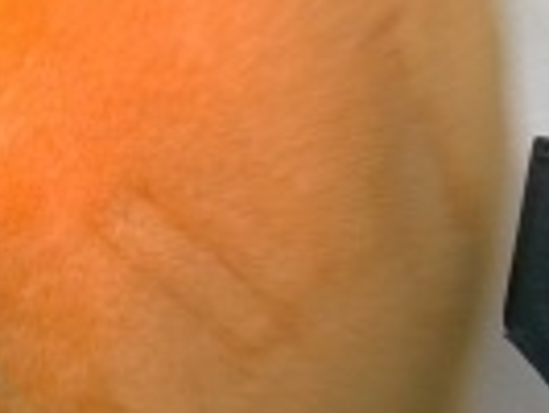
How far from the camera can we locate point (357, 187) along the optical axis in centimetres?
10.7

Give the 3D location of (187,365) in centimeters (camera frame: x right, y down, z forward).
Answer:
(-1.0, 1.8, 10.5)

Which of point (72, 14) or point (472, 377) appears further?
point (472, 377)

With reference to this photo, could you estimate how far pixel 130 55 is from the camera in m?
0.103

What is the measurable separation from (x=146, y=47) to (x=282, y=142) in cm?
1.9

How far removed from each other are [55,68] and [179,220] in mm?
23

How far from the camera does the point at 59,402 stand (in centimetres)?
10.3

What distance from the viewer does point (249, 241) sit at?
0.344 ft

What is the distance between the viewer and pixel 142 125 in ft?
0.338

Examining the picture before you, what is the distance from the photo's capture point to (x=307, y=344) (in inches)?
4.24

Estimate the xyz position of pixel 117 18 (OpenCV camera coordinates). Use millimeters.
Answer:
(-18, -22, 103)

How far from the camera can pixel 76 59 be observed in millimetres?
103

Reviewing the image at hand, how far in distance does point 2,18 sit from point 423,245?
2.26 inches

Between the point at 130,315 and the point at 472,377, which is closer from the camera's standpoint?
the point at 130,315

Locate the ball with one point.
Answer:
[117,163]

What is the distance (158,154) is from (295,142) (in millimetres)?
16

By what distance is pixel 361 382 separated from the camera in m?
0.111
